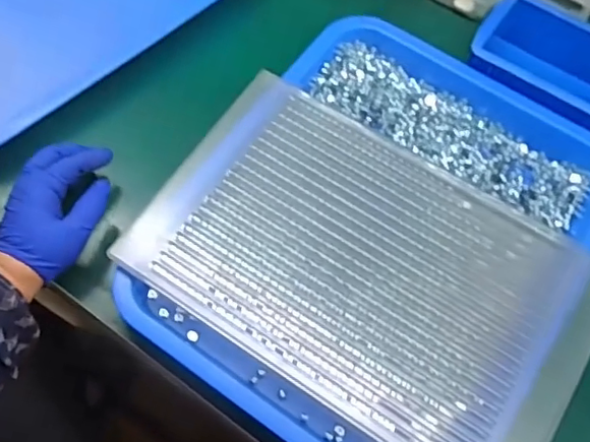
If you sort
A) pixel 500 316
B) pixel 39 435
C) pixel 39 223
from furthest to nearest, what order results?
pixel 39 435 → pixel 500 316 → pixel 39 223

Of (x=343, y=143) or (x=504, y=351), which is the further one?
(x=343, y=143)

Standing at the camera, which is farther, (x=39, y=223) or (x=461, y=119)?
(x=461, y=119)

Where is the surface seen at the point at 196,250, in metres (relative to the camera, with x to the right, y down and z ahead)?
(-0.079, 0.024, 0.464)

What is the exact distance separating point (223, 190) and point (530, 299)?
25.7 centimetres

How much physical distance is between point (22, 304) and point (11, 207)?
0.256 ft

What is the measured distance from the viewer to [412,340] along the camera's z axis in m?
0.461

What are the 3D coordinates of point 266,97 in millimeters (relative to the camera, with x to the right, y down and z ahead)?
(-30, -107, 544)

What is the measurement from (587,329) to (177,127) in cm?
39.7

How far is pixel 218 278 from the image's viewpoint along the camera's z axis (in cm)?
45.6

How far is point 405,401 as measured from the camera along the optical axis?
439 millimetres

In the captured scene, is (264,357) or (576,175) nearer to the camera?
(264,357)

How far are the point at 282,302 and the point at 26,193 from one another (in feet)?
0.708

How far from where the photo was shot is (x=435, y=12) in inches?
27.31

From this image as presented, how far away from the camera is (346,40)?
2.017 ft

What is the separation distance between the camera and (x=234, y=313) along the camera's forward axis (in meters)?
0.444

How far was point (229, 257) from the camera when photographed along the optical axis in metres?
0.467

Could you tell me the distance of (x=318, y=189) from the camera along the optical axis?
0.510 metres

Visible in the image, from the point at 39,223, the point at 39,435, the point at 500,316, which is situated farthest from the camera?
the point at 39,435

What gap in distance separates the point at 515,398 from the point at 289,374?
162mm

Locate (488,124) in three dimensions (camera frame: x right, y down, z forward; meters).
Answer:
(0.175, -0.087, 0.612)

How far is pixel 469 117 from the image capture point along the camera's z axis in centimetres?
61.0

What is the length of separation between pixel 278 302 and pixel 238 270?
0.130ft
